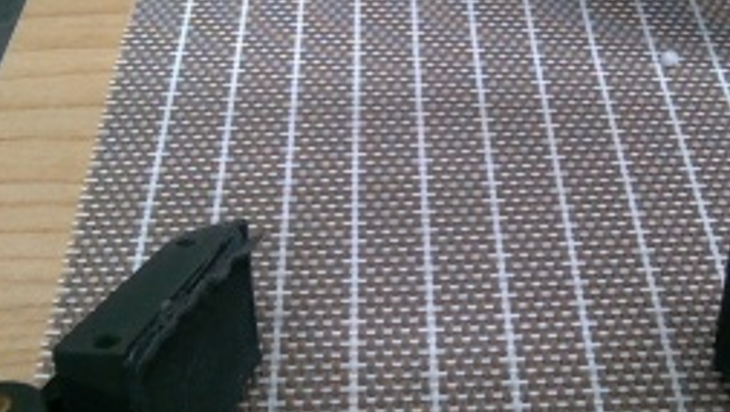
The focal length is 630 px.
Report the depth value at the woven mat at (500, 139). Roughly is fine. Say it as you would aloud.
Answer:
one hundred twenty-one millimetres
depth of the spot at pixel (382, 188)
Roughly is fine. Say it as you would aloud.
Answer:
one hundred eighteen millimetres
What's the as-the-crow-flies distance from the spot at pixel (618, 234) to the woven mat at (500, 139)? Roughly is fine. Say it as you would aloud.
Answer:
twenty-nine millimetres
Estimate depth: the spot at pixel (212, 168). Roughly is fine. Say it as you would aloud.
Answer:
one hundred twenty-four millimetres
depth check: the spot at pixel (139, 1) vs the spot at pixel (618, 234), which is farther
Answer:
the spot at pixel (139, 1)
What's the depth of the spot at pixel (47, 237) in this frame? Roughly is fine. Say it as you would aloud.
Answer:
one hundred twenty millimetres
